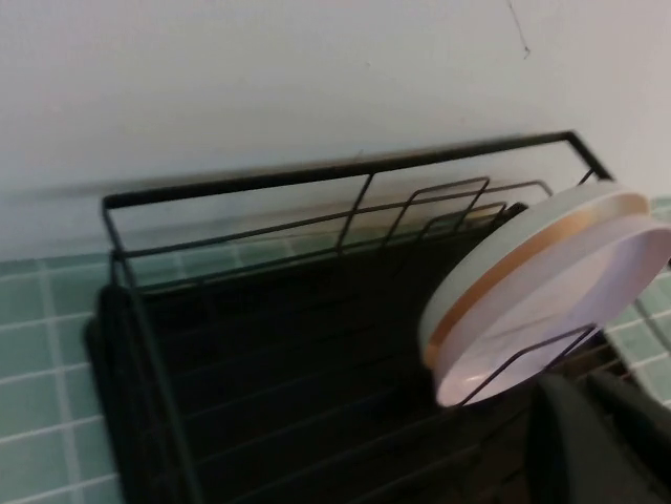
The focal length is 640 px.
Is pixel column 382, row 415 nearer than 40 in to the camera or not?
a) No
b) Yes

b)

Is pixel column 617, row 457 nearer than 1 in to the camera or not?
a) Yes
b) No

b)

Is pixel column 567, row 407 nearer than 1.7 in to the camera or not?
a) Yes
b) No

b)

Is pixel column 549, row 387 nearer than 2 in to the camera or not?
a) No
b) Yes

a)

